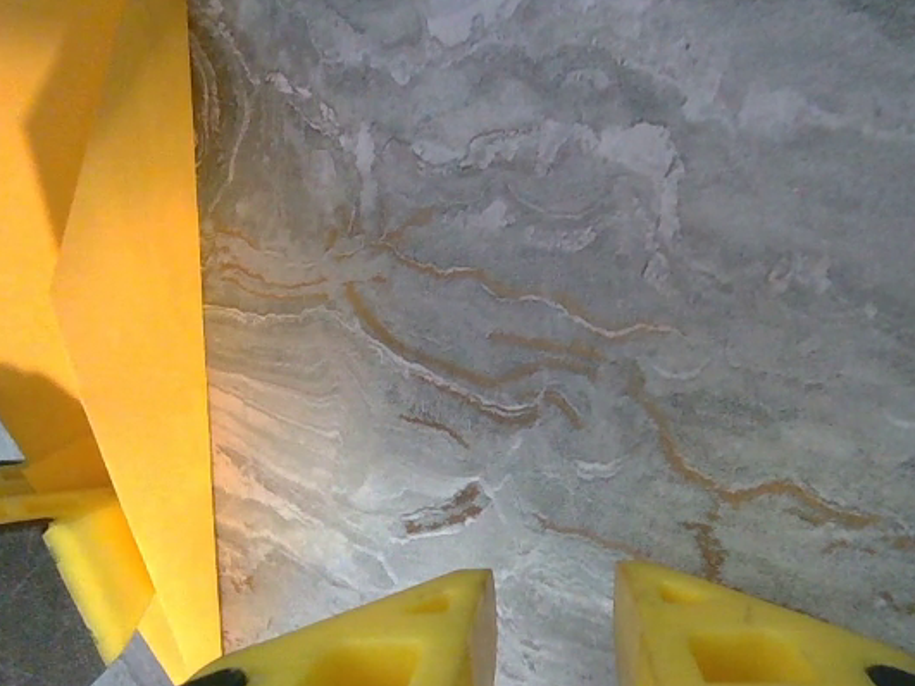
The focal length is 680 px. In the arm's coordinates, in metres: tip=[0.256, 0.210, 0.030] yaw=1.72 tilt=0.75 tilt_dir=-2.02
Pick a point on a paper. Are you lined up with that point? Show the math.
Paper: at (100, 347)
Spot straight below the gripper: (615, 564)
Offset right in the image ≈ -0.127 m
Offset up in the image ≈ 0.034 m
Image right, in the arm's axes = (cos(yaw), sin(yaw)) = (cos(1.72), sin(1.72)) = (-0.149, 0.989)
Image up, in the arm's axes = (-sin(yaw), cos(yaw)) = (-0.989, -0.149)
Move = offset right × image right + offset up × image up = -0.127 × (-0.149, 0.989) + 0.034 × (-0.989, -0.149) = (-0.015, -0.131) m
Target = tip + move = (0.256, 0.210) + (-0.015, -0.131) = (0.241, 0.079) m
Distance to move = √((-0.015)² + (-0.131)²) = 0.132 m
Lined up (within 0.02 m)? 0.132 ≥ 0.02, so no
